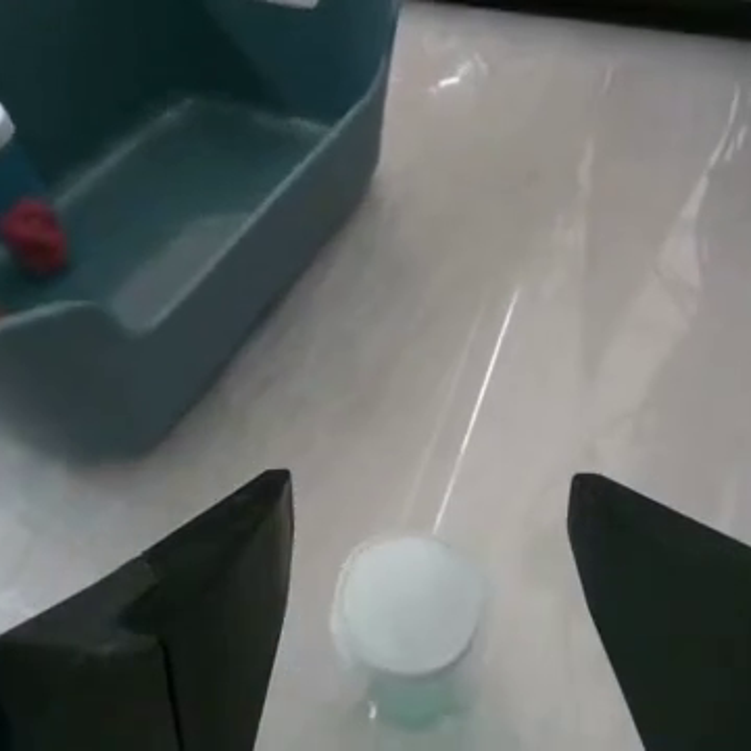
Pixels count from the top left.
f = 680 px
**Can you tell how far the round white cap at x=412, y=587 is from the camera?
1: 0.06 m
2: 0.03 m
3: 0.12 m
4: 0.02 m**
3: 0.12 m

